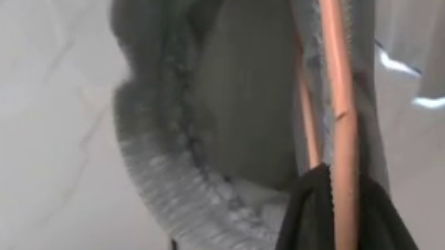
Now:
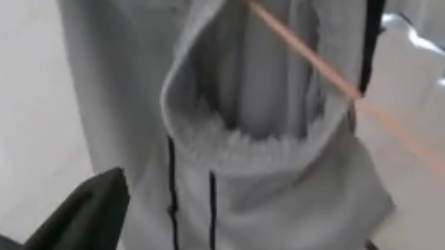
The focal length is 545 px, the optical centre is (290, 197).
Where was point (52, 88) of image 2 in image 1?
[35, 135]
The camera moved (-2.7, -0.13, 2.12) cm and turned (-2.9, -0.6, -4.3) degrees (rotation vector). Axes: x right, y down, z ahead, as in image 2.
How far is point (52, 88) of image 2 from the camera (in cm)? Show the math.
In image 1: (35, 135)
Lens distortion: small
Corrected for the turn = (35, 135) rotated by (2.9, 0.6, 4.3) degrees = (46, 88)
Shift in x = 46 - 52 = -6 px, too small to triangulate
Depth ≈ 156.1 cm
